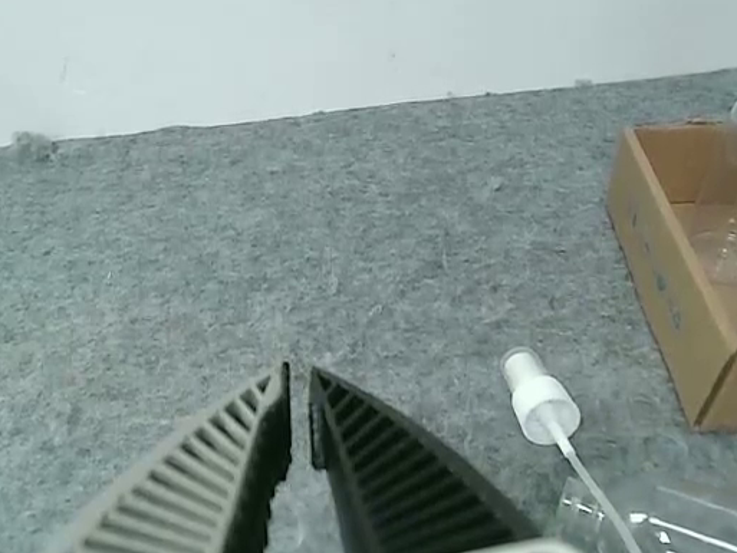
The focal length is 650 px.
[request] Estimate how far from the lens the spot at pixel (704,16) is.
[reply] ~0.580 metres.
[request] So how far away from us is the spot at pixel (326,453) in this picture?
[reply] ~0.116 metres.
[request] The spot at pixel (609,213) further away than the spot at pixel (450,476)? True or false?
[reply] True.
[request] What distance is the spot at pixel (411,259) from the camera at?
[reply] ~0.438 metres.
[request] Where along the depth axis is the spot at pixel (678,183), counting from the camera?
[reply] ~0.433 metres.
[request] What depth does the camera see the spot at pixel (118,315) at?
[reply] ~0.418 metres.
